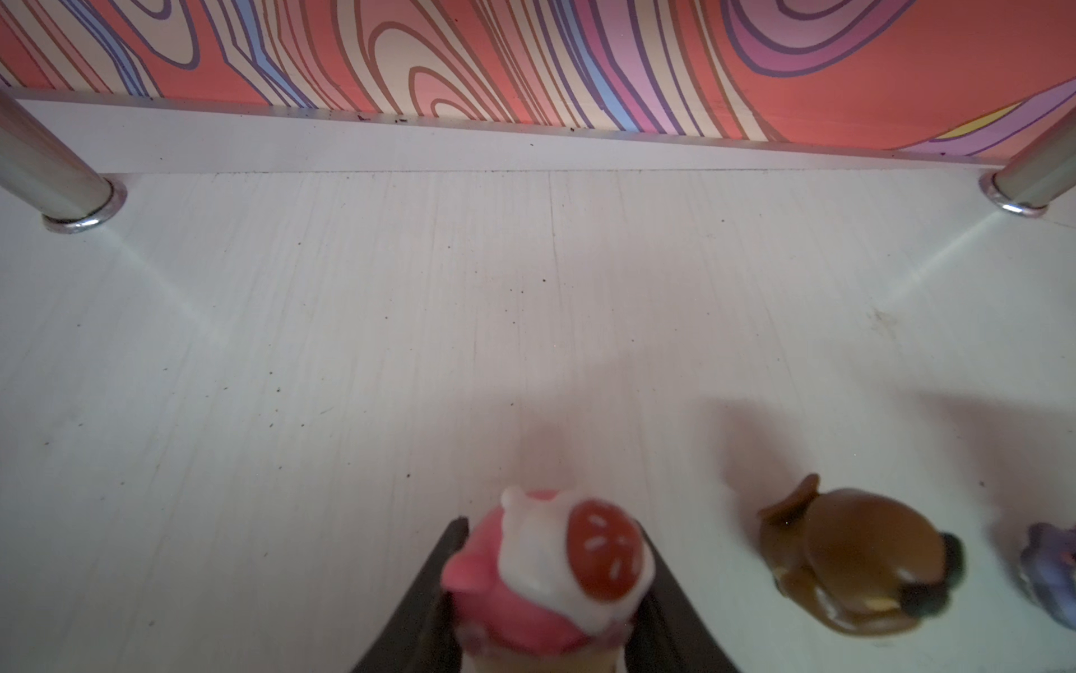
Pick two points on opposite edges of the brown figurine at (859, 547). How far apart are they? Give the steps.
Real size ~ 3.5 cm
Edges: (817, 619), (889, 498)
Size in the image = sqrt((889 - 817)**2 + (619 - 498)**2) = 141 px
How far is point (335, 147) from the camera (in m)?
0.293
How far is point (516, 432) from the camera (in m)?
0.133
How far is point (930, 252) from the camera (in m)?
0.182
